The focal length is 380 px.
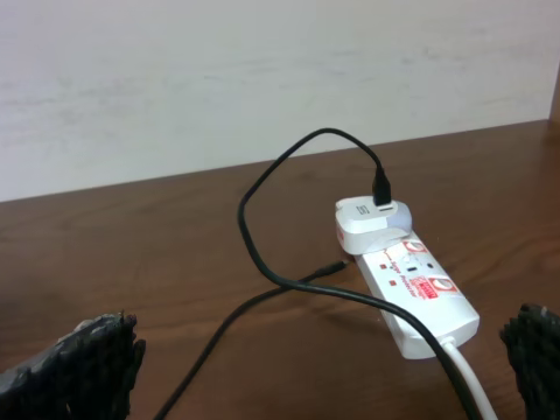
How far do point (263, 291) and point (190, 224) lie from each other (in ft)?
0.531

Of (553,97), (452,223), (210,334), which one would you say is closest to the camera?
(210,334)

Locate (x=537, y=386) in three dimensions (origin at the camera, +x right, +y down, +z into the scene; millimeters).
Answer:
(54, 37, 75)

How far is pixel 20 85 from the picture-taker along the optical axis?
0.526 metres

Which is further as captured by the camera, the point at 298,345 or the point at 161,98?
the point at 161,98

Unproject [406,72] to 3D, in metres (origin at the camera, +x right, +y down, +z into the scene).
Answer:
(0.195, -0.211, 0.566)

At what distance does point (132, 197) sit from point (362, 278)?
0.365 meters

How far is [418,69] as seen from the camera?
0.566 meters

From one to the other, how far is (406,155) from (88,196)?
0.480 metres

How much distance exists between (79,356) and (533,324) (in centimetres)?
9.5

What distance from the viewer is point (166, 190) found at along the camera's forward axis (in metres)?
0.565

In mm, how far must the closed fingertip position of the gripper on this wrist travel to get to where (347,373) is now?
198

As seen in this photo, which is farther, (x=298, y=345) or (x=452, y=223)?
(x=452, y=223)

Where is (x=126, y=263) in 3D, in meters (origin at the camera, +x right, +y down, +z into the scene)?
(-0.166, 0.058, 0.427)

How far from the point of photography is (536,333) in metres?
0.076

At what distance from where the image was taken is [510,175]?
0.473 metres

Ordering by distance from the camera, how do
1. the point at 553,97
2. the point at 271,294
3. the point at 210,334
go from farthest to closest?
the point at 553,97, the point at 271,294, the point at 210,334

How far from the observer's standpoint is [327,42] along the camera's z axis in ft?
1.756

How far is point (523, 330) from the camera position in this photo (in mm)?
80

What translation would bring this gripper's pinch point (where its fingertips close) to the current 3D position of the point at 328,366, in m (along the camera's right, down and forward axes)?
(0.028, 0.081, 0.182)

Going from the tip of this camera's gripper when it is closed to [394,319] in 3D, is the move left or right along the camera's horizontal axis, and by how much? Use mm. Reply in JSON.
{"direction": "right", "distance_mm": 77}

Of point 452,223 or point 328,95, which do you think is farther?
point 328,95

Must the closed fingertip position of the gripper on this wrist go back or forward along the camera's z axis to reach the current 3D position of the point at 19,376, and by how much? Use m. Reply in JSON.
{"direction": "back", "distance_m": 0.026}

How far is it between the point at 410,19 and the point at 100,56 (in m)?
0.431

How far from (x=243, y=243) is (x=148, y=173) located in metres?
0.255

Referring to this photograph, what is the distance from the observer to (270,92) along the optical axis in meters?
0.561

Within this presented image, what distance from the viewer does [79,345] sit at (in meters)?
0.081
